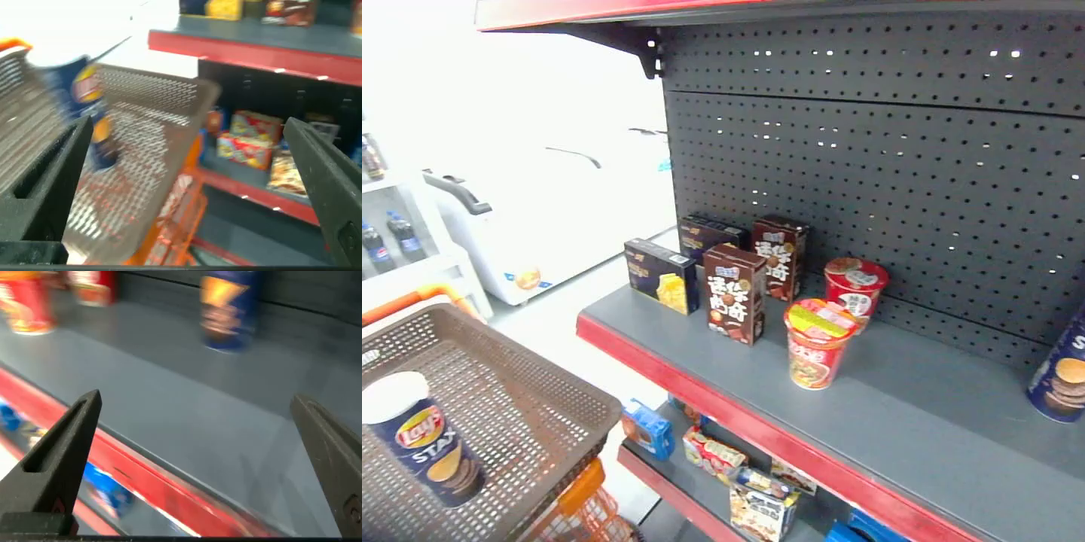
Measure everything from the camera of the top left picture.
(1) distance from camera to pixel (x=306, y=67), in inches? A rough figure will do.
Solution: ~18 inches
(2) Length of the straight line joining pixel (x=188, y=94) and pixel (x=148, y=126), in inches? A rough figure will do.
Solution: ~4 inches
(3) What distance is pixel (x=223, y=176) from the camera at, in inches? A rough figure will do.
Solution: ~29 inches
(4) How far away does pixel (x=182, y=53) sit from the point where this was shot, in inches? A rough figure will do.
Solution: ~21 inches
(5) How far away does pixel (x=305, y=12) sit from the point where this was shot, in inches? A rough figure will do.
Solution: ~20 inches
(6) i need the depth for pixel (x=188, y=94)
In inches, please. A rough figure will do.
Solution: ~19 inches
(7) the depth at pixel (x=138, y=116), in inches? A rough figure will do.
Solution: ~21 inches
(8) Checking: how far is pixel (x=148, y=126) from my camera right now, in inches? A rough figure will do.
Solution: ~20 inches
